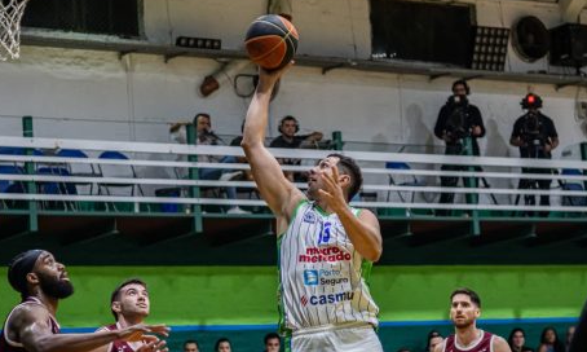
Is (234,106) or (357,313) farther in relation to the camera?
(234,106)

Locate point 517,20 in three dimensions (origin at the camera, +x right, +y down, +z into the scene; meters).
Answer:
(4.43, -3.08, 24.80)

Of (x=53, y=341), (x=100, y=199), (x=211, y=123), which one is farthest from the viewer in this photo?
(x=211, y=123)

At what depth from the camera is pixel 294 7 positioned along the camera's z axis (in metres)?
22.6

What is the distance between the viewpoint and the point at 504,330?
2241 cm

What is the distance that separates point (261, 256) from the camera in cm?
2082

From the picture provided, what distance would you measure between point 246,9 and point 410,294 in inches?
228

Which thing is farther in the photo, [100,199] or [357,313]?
[100,199]

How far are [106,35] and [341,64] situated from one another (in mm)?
4195

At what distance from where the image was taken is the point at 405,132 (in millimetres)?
23256

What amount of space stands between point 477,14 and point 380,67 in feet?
9.44

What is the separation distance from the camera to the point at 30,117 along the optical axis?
18.4 m

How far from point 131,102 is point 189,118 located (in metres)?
1.02

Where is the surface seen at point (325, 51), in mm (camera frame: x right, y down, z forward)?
(574, -2259, 22715)

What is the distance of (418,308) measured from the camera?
22.1 m

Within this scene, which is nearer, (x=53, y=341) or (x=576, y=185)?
(x=53, y=341)

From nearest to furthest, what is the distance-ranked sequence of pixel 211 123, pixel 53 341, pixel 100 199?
pixel 53 341 → pixel 100 199 → pixel 211 123

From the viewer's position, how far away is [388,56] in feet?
76.7

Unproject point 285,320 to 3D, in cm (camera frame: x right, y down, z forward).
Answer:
(-6, 95, 828)

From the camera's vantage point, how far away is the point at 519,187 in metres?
22.5

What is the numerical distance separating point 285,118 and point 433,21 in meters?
5.10

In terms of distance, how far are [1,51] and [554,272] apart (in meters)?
11.0

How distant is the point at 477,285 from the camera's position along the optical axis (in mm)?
22757
